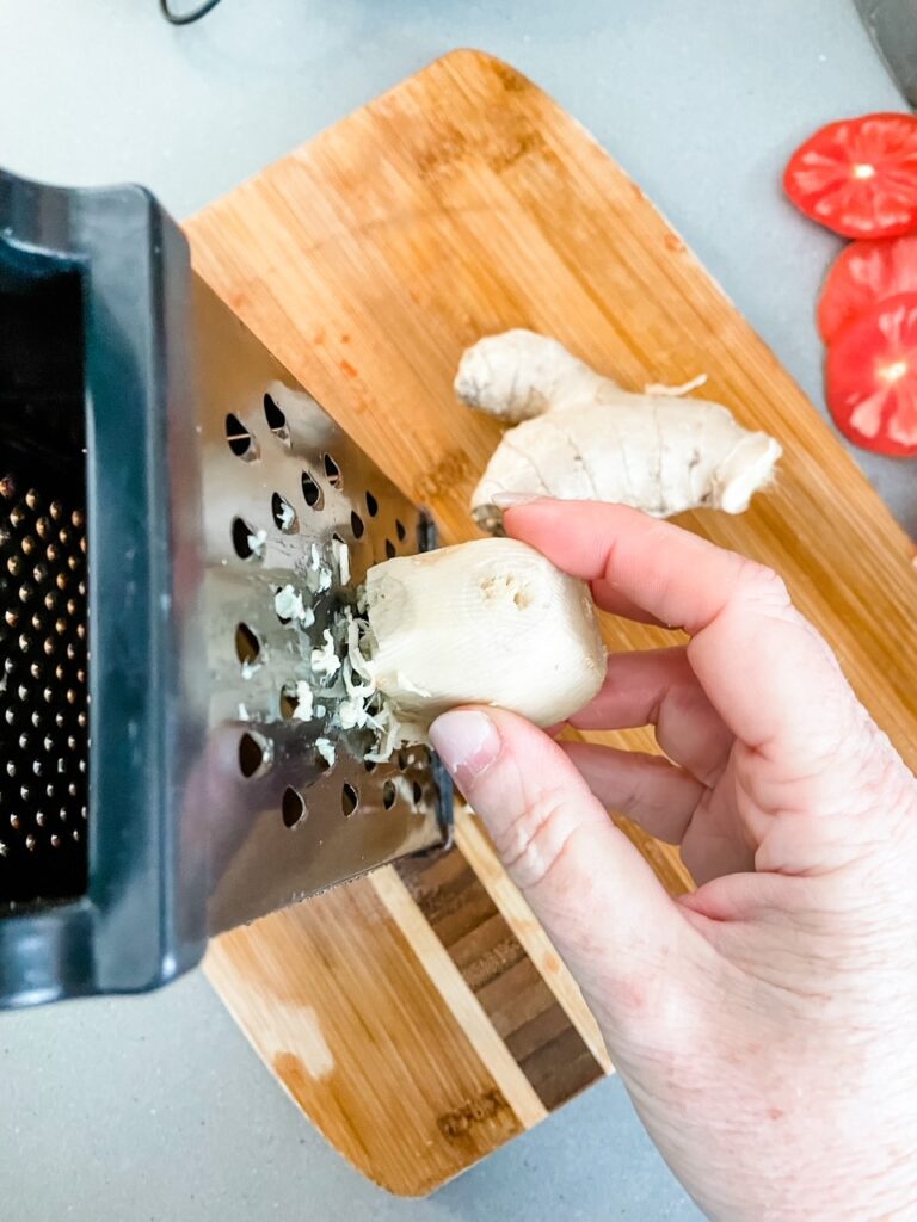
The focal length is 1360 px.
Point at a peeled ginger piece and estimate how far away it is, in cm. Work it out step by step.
Position in the image: (480, 634)
Endpoints: (368, 622), (603, 647)
Span in the image = sqrt((603 - 368)^2 + (647 - 622)^2) = 236 px
Real span: about 5.0 cm
Distance = focal length * real span / span in the image = 1360 * 5.0 / 236 = 28.8 cm
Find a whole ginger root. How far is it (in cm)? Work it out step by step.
Position in the image: (602, 436)
Endpoints: (457, 394), (768, 481)
Span in the image = sqrt((768 - 457)^2 + (481 - 394)^2) = 323 px
Real span: about 9.5 cm
Distance = focal length * real span / span in the image = 1360 * 9.5 / 323 = 40.0 cm
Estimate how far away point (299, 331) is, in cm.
43.4
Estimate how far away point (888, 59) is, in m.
0.51
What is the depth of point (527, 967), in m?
0.40
